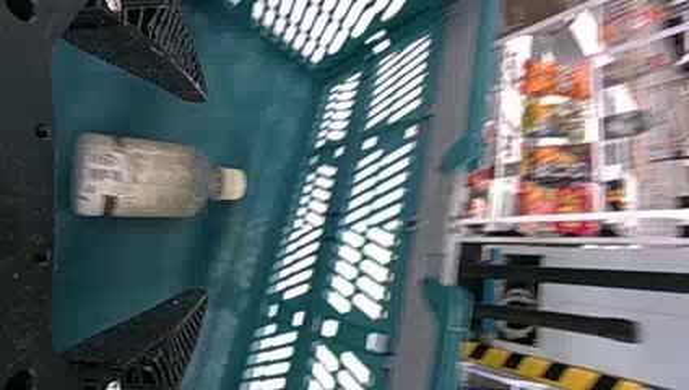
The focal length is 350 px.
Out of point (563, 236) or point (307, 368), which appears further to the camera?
point (563, 236)

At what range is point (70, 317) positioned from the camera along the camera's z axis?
0.924 feet

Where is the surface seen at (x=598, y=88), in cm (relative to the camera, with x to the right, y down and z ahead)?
(72.8, -30.7, 102.2)

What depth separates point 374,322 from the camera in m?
0.252

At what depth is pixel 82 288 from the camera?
288mm

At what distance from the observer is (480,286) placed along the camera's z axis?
1.975m

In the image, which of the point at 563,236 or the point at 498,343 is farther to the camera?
the point at 498,343

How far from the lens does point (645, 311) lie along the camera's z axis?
1485 millimetres

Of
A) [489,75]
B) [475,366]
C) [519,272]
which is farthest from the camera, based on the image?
[475,366]

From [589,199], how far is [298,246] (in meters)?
1.127

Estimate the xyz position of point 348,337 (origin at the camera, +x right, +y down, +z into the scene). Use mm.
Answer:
(-1, 109, 268)

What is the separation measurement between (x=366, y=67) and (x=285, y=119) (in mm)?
116

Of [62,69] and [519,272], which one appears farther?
[519,272]

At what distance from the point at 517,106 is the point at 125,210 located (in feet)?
4.465

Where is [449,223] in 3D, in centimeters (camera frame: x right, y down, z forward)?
(6.7, 2.0, 23.6)

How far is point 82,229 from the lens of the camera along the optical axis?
0.957 feet

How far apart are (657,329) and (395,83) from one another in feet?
5.793

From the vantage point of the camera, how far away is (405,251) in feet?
0.835

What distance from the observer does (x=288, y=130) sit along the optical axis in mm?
434

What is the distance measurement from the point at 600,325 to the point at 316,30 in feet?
4.277

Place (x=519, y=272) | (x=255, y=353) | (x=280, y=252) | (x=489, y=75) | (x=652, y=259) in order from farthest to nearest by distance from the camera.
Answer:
(x=652, y=259) → (x=519, y=272) → (x=280, y=252) → (x=255, y=353) → (x=489, y=75)

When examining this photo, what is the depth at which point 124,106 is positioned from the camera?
32.1cm

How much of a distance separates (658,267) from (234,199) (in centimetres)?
187.9
